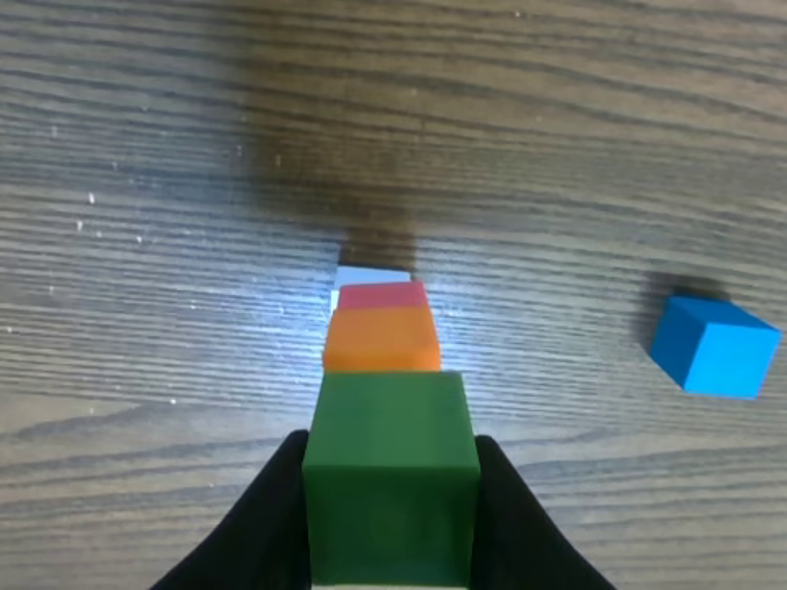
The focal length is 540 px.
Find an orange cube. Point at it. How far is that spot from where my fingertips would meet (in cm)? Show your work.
Where the fingertips would meet: at (386, 465), depth ≈ 9.9 cm
Orange cube: at (382, 343), depth ≈ 12.5 cm
Forward = object depth − fingertip depth = 12.5 − 9.9 = 2.6 cm
Right of the fingertips ≈ -0.1 cm
Down from the fingertips ≈ -2.1 cm
Total distance = √(forward² + right² + down²) = √(2.6² + (-0.1)² + (-2.1)²) = 3.3 cm
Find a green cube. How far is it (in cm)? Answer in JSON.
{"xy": [391, 477], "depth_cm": 8.2}
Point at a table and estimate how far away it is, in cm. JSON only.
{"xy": [61, 197], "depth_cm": 18.0}
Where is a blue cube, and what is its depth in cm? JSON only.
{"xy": [714, 346], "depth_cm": 17.5}
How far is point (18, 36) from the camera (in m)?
0.164
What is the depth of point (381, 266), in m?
0.190
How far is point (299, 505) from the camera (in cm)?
8.1
